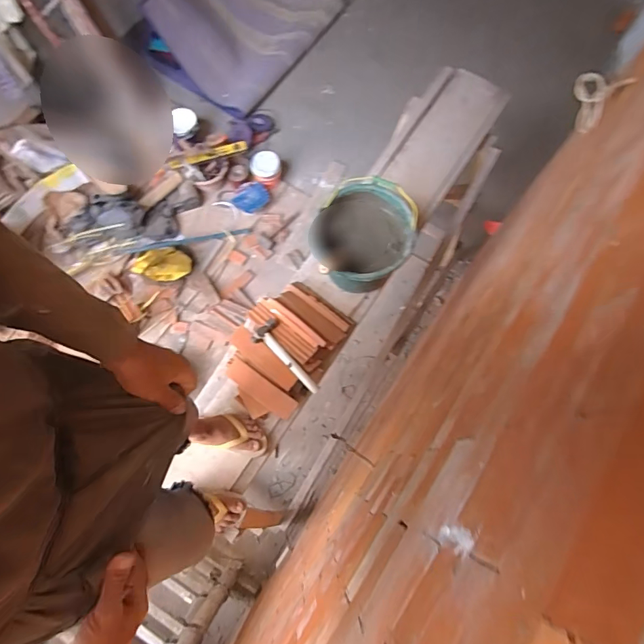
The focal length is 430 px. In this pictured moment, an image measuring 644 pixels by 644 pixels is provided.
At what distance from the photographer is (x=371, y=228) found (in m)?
1.34

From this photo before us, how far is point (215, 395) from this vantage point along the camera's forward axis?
4.333ft

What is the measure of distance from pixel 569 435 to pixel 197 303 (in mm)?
2312

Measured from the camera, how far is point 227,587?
6.045 feet

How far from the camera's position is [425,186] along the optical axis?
1.63 meters

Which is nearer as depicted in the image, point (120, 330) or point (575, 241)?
point (120, 330)

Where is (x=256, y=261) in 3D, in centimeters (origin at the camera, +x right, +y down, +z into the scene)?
(-39.0, -35.3, 255.6)

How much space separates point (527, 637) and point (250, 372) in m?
1.11

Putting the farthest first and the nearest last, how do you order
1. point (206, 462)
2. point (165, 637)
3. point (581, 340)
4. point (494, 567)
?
point (165, 637), point (206, 462), point (581, 340), point (494, 567)

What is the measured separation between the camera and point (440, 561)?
0.38 meters

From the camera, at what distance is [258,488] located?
7.293 feet

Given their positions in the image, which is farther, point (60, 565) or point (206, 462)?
point (206, 462)

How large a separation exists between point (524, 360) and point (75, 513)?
19.67 inches

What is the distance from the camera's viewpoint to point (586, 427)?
294 millimetres

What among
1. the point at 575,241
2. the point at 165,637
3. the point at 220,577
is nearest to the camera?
the point at 575,241

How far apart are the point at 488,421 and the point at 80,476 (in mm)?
433

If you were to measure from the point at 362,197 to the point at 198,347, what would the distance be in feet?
4.67

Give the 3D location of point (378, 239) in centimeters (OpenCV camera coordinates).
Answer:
(17.1, -25.4, 134.1)

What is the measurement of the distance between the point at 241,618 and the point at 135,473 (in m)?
1.94

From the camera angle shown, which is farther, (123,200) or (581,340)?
(123,200)

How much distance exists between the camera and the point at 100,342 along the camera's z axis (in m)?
0.47

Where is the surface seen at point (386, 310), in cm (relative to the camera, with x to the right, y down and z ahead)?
(36.2, -6.5, 247.2)

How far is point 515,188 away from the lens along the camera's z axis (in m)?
2.31
